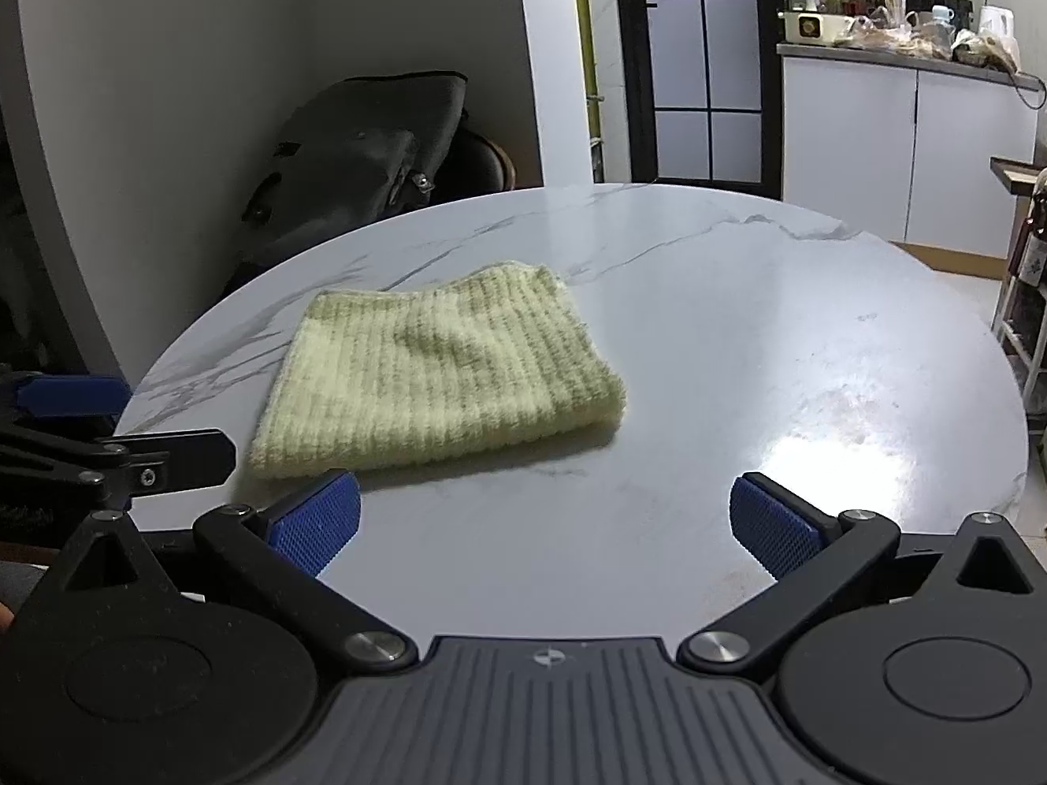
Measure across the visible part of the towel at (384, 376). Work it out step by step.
Actual span ≈ 16.5 cm
Endpoints: (269, 396), (593, 342)
Span in pixels = √((593 − 269)² + (396 − 342)²) = 328 px
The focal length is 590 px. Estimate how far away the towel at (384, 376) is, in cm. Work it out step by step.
Distance from the camera = focal length × actual span ÷ span in pixels = 590 × 16.5 ÷ 328 = 29.7 cm
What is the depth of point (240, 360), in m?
0.350
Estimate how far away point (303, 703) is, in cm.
4.2
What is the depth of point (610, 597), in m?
0.180
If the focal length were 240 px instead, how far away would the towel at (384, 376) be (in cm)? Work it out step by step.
Distance from the camera = focal length × actual span ÷ span in pixels = 240 × 16.5 ÷ 328 = 12.1 cm
